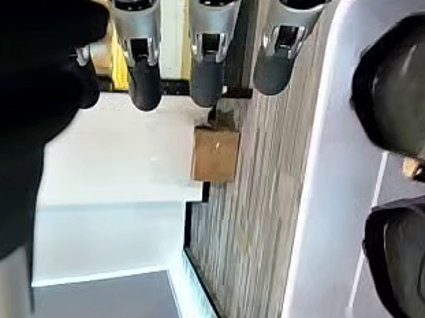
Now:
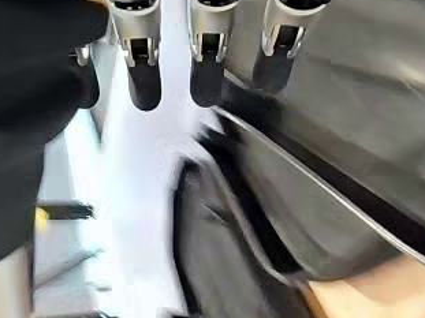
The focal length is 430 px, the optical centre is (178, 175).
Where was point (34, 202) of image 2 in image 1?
on the gripper
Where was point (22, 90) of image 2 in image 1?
on the gripper
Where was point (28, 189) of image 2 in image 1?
on the gripper
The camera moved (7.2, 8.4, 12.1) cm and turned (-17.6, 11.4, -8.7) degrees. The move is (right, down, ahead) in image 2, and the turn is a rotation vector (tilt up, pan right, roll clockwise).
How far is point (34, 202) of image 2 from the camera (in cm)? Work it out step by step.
In image 1: it moves with the camera, so can't triangulate
Depth ≈ 7.0 cm
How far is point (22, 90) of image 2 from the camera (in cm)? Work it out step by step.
In image 1: it moves with the camera, so can't triangulate
Depth ≈ 5.8 cm
